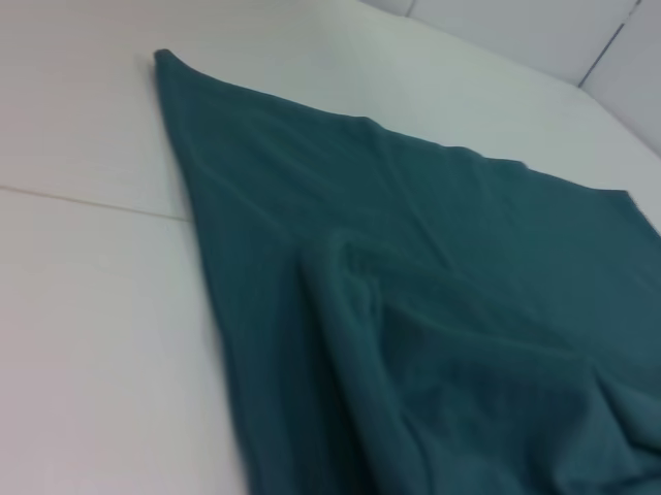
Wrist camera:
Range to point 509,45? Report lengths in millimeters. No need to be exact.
approx. 1011 millimeters
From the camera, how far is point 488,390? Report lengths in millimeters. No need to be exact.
approx. 331 millimeters
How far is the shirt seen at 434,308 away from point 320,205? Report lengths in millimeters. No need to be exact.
approx. 98 millimeters
